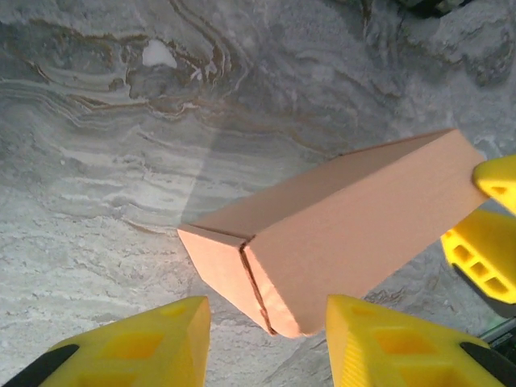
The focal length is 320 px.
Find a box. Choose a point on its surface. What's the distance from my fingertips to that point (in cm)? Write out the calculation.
Where the fingertips would meet: at (266, 313), depth ≈ 9.3 cm
Box: at (332, 230), depth ≈ 13.2 cm
Ahead = object depth - fingertip depth = 13.2 - 9.3 = 3.9 cm
Right of the fingertips ≈ 2.8 cm
Down from the fingertips ≈ -2.0 cm
Distance = √(ahead² + right² + down²) = √(3.9² + 2.8² + (-2.0)²) = 5.2 cm
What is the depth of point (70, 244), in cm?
18.0
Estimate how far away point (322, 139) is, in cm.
26.3
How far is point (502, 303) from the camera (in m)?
0.177
